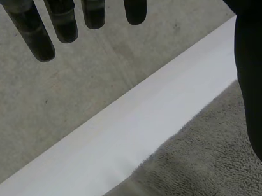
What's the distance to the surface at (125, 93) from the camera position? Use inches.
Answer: 27.6 inches from the camera.
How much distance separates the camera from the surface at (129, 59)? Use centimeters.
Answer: It's about 69.9 centimeters away.
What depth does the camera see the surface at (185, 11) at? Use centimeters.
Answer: 75.1 centimeters, roughly.
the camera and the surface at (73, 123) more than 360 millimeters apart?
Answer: Yes.
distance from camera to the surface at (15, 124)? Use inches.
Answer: Roughly 23.8 inches.
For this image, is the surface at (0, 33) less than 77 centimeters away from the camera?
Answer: Yes.
